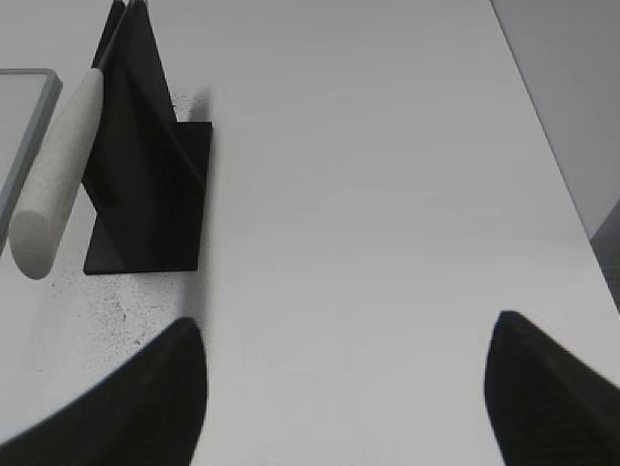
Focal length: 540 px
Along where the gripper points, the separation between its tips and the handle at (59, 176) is 5.8 inches.
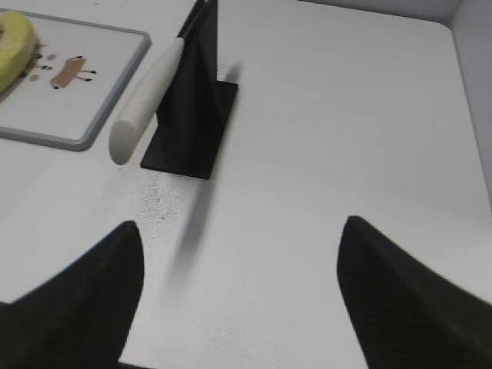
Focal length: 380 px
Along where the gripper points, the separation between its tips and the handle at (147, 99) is 6.7 inches.
